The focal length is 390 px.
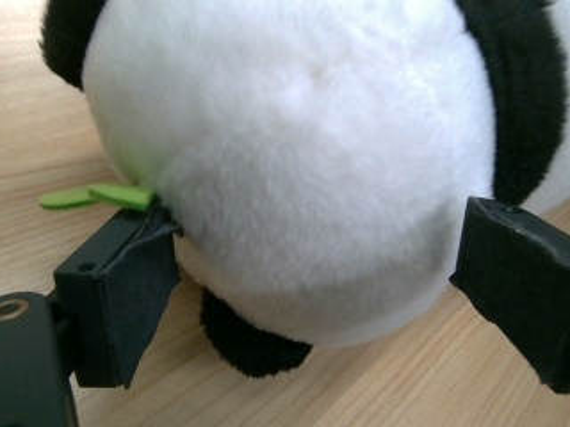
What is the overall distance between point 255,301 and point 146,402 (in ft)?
0.18

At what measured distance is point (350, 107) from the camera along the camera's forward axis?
0.10 meters

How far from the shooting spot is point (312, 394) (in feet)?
0.49

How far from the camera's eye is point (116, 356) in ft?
0.23

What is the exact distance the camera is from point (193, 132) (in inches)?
3.85

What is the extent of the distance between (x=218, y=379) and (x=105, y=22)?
0.395 ft

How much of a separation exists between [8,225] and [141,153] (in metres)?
0.08

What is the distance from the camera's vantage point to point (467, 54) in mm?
106

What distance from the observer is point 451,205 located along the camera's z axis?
0.11m

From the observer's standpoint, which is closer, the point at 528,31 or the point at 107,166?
the point at 528,31

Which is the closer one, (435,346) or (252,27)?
(252,27)

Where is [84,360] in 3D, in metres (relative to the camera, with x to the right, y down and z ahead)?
(-0.037, 0.027, 0.069)

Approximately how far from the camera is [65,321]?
0.07 meters

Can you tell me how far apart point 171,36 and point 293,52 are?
1.20 inches

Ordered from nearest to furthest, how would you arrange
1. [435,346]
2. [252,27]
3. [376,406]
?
[252,27] < [376,406] < [435,346]

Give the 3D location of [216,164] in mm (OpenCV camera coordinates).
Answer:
(-17, -12, 98)

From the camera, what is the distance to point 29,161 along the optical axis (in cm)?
15.3
